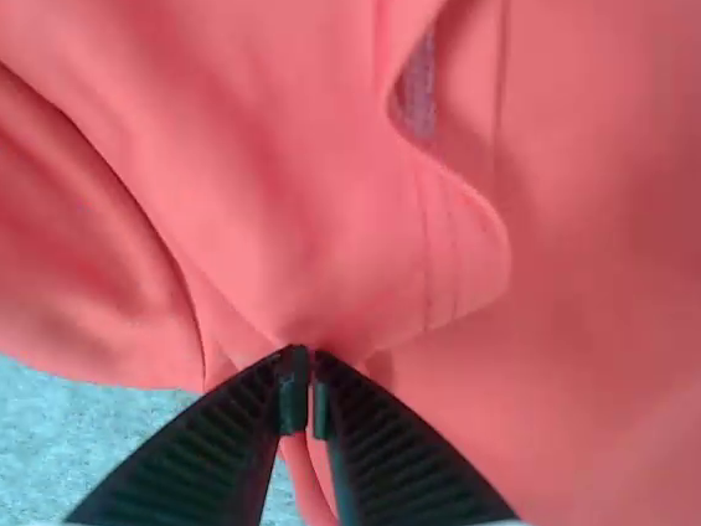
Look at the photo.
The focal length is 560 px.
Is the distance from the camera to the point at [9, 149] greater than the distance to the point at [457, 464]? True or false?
true
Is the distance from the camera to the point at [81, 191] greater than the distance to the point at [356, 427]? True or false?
true
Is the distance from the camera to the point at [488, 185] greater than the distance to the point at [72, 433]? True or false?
false
